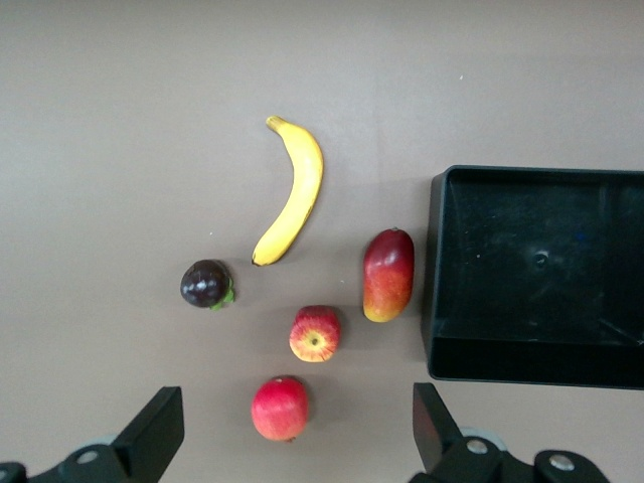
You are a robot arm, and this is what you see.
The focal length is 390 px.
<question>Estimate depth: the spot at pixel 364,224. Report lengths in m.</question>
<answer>0.516 meters</answer>
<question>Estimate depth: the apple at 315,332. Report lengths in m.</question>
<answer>0.479 meters</answer>
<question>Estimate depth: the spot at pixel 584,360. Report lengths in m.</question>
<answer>0.501 meters</answer>
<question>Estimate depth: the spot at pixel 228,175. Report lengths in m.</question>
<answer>0.513 meters</answer>
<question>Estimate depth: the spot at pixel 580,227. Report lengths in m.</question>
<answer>0.499 meters</answer>
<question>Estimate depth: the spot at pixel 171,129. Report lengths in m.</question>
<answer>0.506 meters</answer>
